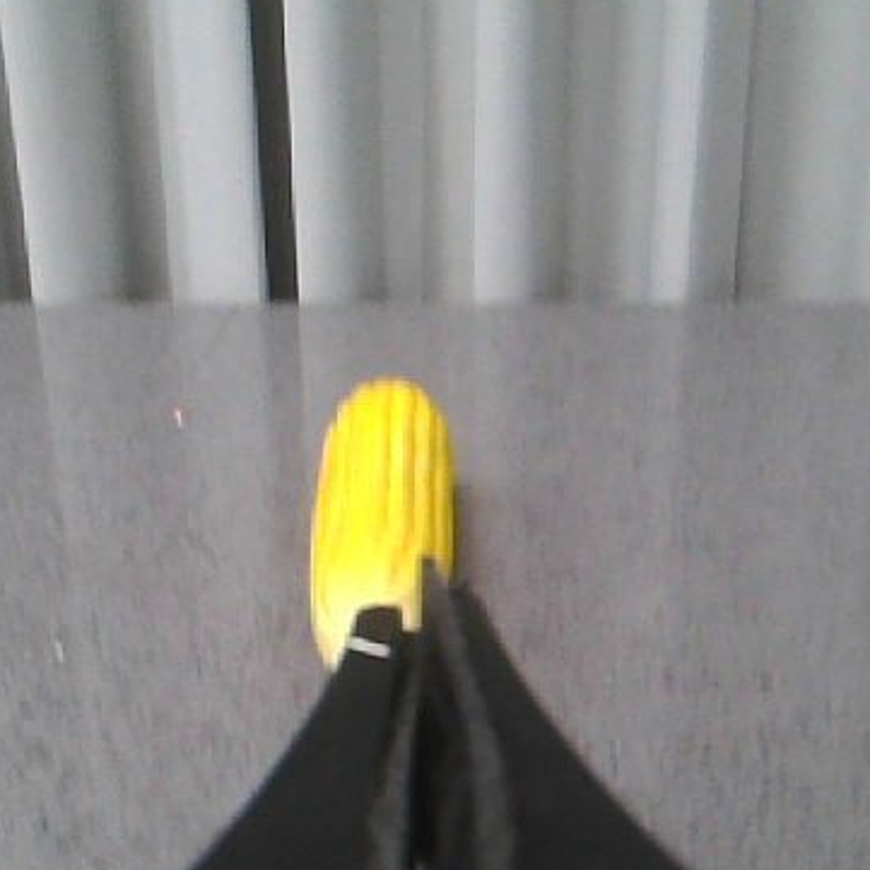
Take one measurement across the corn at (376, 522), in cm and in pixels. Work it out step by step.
Physical span ≈ 4.9 cm
Edge pixels: (312, 522), (456, 522)
Span in the image = 456 - 312 = 144 px
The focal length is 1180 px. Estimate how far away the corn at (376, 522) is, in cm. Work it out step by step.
Distance = focal length × physical span / span in the image = 1180 × 4.9 / 144 = 40.2 cm
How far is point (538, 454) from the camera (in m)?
0.531
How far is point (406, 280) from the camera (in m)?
0.773
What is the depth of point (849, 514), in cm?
46.8
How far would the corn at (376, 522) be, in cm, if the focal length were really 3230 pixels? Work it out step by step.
Distance = focal length × physical span / span in the image = 3230 × 4.9 / 144 = 109.9 cm
